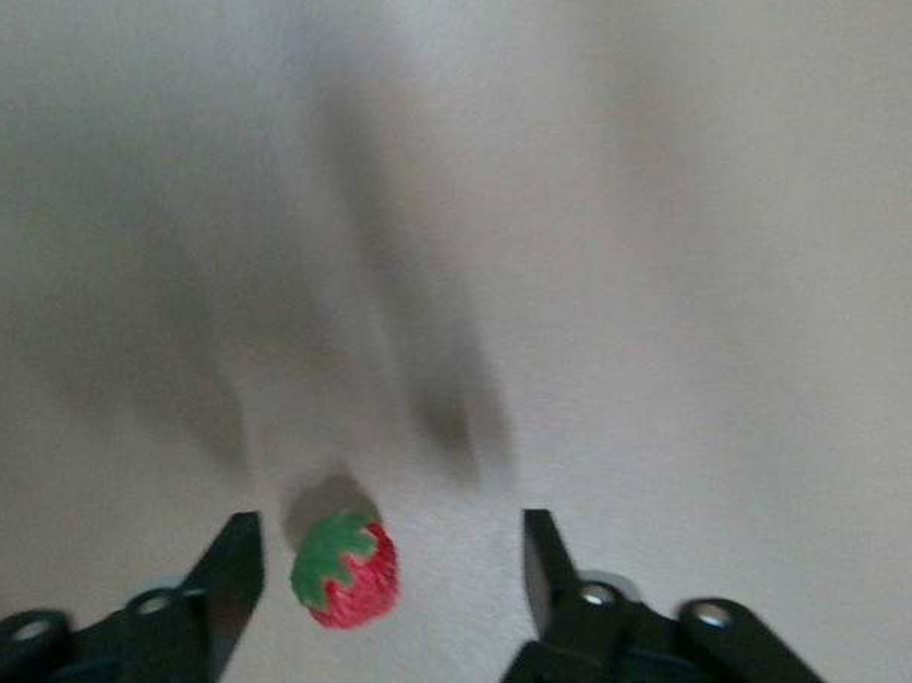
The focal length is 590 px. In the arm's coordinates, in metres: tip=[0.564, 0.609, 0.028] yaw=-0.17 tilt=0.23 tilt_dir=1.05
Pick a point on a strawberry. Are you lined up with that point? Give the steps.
Strawberry: pixel (345, 565)
Where the gripper would land: (391, 515)
Offset right in the picture ≈ -0.013 m
Offset up in the picture ≈ -0.010 m
Picture right, in the arm's axes = (cos(yaw), sin(yaw)) = (cos(-0.17), sin(-0.17)) = (0.986, -0.169)
Picture up, in the arm's axes = (-sin(yaw), cos(yaw)) = (0.169, 0.986)
Move = offset right * picture right + offset up * picture up = -0.013 * (0.986, -0.169) + (-0.010) * (0.169, 0.986) = (-0.015, -0.008) m
New position = tip + move = (0.564, 0.609) + (-0.015, -0.008) = (0.549, 0.601) m
Distance to move = sqrt((-0.015)^2 + (-0.008)^2) = 0.017 m
Lined up (within 0.02 m)? 0.017 < 0.02, so yes
